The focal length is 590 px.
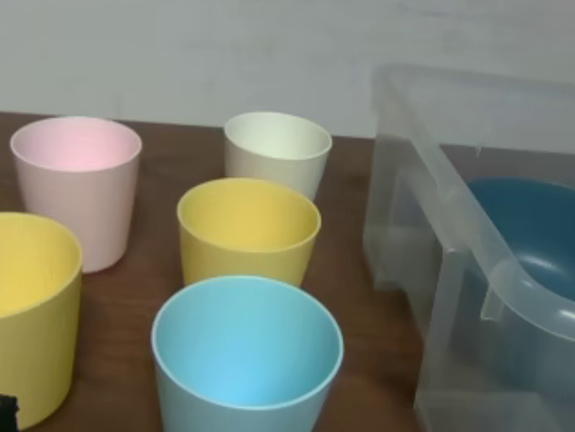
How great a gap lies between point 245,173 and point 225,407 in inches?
8.48

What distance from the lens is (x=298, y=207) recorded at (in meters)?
0.333

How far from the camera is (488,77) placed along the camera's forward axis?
0.417 meters

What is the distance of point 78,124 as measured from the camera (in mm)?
388

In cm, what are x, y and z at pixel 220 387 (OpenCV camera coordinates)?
(-3.3, 8.3, 28.6)

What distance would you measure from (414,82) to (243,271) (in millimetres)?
197

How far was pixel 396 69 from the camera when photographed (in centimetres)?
40.8

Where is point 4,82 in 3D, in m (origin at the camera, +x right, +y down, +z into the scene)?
(-0.271, -0.128, 0.562)

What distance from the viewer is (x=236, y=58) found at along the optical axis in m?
0.575

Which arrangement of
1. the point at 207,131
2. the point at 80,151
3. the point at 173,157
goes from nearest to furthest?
the point at 80,151 < the point at 173,157 < the point at 207,131

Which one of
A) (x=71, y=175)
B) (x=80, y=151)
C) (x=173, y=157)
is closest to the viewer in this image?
(x=71, y=175)

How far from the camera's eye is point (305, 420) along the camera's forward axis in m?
0.227

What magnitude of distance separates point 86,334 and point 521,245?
297mm

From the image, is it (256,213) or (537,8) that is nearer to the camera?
(256,213)

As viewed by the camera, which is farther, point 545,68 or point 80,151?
point 545,68

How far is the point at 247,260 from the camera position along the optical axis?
291 millimetres

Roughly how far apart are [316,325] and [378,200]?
184 millimetres

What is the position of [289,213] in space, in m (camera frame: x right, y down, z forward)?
(0.001, -0.002, 0.338)

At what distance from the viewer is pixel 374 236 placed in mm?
430

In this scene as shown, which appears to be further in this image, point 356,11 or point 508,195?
point 356,11

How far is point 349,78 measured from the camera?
1.965ft

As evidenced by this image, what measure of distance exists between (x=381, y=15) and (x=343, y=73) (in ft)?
0.218

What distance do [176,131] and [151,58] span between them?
0.073 m
